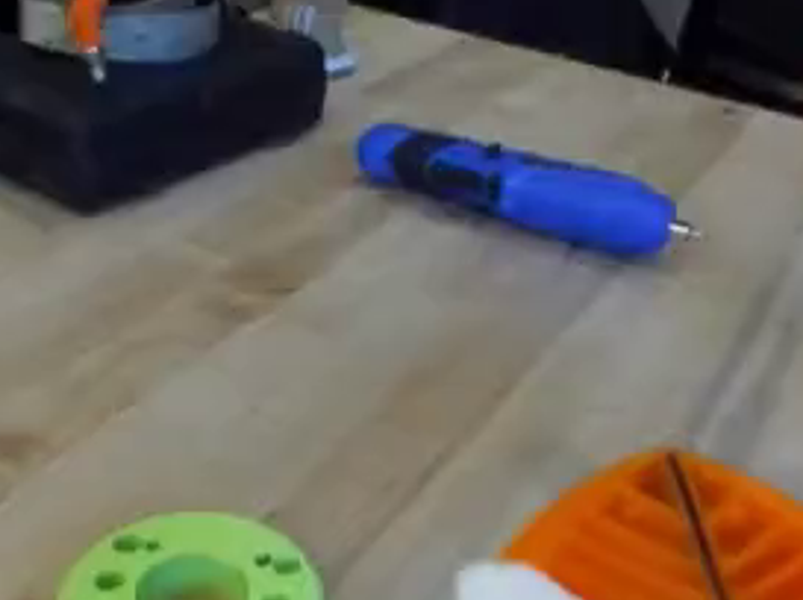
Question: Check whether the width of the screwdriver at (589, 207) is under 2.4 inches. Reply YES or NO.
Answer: YES.

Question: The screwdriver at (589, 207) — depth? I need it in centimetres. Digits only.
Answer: 63.4

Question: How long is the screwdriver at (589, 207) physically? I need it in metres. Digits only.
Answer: 0.223

